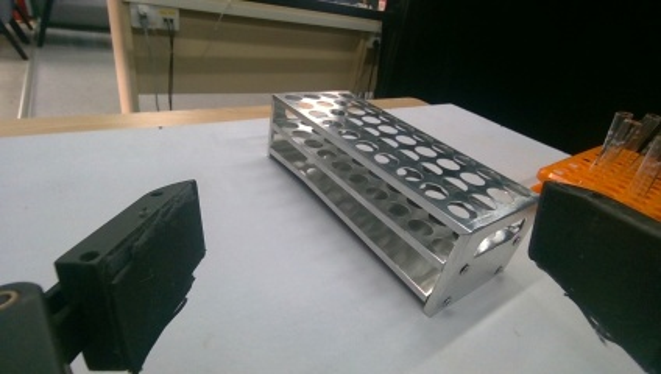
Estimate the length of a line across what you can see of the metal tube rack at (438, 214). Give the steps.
True size ≈ 25.6 cm
Opposite edges: (271, 137), (504, 266)
Size in pixels = √((504 − 271)² + (266 − 137)²) = 266 px
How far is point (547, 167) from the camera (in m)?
0.378
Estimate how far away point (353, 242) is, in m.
0.279
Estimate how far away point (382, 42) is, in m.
1.578
